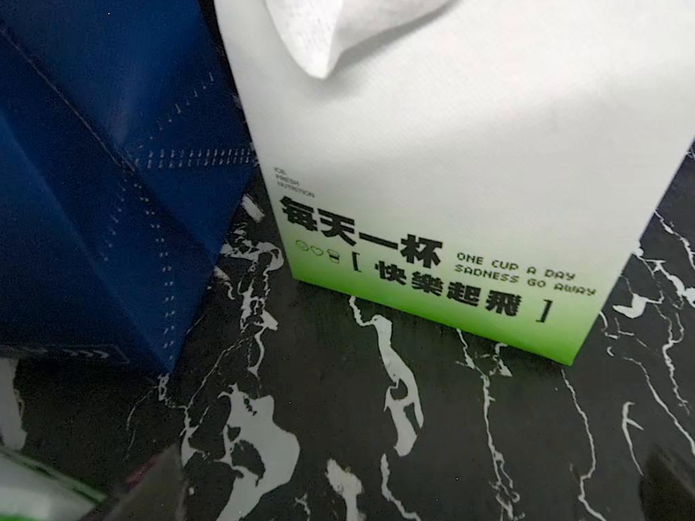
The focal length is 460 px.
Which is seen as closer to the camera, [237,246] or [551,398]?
[551,398]

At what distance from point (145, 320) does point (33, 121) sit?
0.225ft

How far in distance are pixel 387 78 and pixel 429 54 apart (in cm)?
1.3

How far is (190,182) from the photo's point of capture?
20.0 centimetres

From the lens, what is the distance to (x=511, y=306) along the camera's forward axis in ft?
0.513

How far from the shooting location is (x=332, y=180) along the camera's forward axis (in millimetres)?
146

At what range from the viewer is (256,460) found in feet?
0.559

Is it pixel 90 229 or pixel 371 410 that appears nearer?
pixel 90 229

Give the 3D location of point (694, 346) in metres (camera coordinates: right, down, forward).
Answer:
(0.144, 0.034, 0.175)

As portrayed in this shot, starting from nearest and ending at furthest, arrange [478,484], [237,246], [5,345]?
1. [478,484]
2. [5,345]
3. [237,246]

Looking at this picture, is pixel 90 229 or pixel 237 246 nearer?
pixel 90 229

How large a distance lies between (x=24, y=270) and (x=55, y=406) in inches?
2.51

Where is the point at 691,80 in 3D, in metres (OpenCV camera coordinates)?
(0.076, -0.037, 0.088)

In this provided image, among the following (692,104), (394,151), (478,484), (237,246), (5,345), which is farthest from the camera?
(237,246)

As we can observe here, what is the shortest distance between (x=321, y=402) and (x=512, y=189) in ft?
0.335

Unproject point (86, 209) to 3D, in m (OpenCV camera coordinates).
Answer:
(-0.070, -0.014, 0.138)

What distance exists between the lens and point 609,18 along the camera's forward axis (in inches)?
3.37

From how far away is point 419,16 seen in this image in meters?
0.096

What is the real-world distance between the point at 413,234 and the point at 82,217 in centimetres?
9.3

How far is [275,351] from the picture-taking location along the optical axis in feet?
0.629

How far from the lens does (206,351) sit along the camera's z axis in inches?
7.70

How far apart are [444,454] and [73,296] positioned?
12.7 centimetres

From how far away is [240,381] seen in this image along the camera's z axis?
0.611ft
